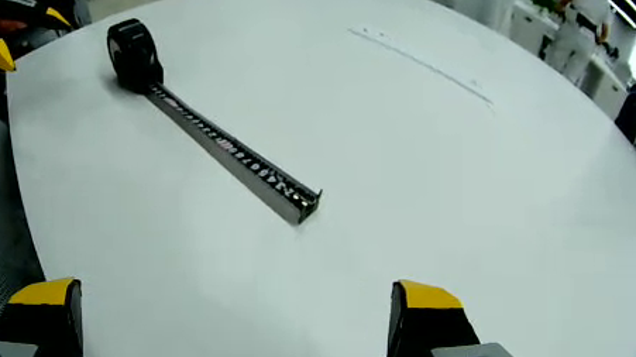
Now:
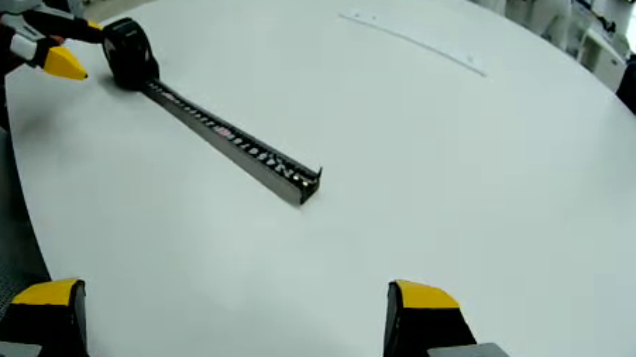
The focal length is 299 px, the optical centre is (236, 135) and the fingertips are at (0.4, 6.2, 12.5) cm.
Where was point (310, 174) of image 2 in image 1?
[310, 194]
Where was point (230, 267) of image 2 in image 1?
[226, 281]
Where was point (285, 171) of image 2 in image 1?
[285, 189]
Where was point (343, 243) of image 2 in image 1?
[338, 264]
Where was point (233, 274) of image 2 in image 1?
[228, 288]
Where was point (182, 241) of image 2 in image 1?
[179, 253]
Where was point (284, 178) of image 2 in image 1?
[283, 196]
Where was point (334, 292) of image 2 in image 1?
[327, 311]
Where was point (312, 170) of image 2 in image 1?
[312, 190]
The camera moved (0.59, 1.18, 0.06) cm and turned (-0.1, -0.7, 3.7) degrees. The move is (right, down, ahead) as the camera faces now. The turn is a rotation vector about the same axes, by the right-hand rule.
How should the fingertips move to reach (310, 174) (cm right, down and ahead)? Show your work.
Same point in image 1: (310, 194)
Lens distortion: small
Corrected for the turn = (310, 194) rotated by (0.1, 0.7, -3.7) degrees = (318, 189)
Shift in y = 189 − 174 = 15 px
Pixels from centre = 189 − 135 = 54 px
Depth = (focal length × move down − pixels from centre × move ahead) ÷ shift = (299 × 1.18 − 54 × 0.06) ÷ 15 = (352.82 − 3.24) ÷ 15 = 349.58 ÷ 15 = 23.3 cm
Right of the camera = (x − centre x) × depth ÷ focal length = (310 − 236) × 23.3 ÷ 299 = 5.8 cm
Down from the camera = (y − centre y) × depth ÷ focal length = (174 − 135) × 23.3 ÷ 299 = 3.0 cm
Offset = (right, down, depth) − fingertips = (5.8, 3.0, 23.3) − (0.4, 6.2, 12.5) = (5.4, -3.2, 10.8) cm
Is that point where the fingertips would close? no
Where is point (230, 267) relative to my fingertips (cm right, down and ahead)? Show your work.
Same point in image 1: (226, 281)
Lens distortion: too large to triangulate
Depth by eye ≈ 18.4 cm
Right of the camera ≈ -0.4 cm
Down from the camera ≈ 8.7 cm
Offset = (right, down, depth) − fingertips = (-0.4, 8.7, 18.4) − (0.4, 6.2, 12.5) = (-0.8, 2.5, 5.9) cm
Is that point where the fingertips would close? no
